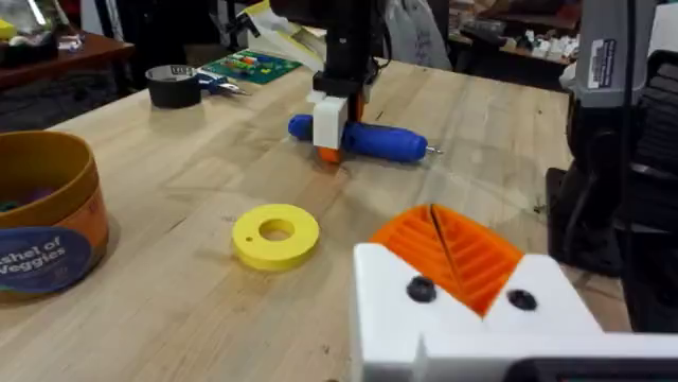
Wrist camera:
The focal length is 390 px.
sensor-to-surface at 103,128 distance: 59 centimetres.
true distance the surface at 158,358 to the surface at 198,235: 14 centimetres.
depth gap the surface at 346,72 vs the surface at 198,235: 8 centimetres.
camera range to the surface at 158,358: 30 centimetres.
farther from viewpoint the surface at 444,183 vs the surface at 452,98: The surface at 452,98.
estimated depth of the surface at 245,315: 33 centimetres.
